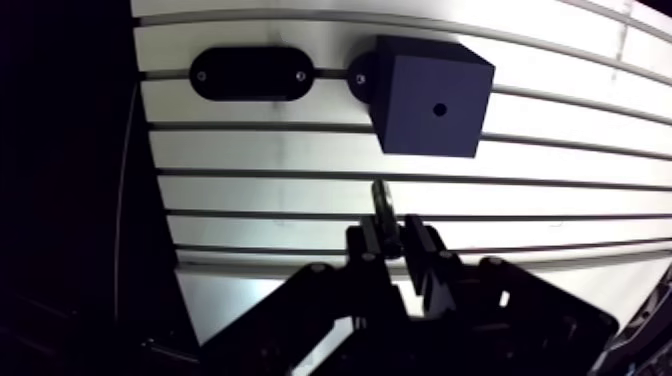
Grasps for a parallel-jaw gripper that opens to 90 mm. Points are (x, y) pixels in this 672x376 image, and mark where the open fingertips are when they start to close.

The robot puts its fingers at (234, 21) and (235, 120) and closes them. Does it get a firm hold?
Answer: Yes

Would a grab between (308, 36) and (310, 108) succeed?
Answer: No

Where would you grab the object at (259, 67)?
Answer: [[250, 35], [252, 107]]

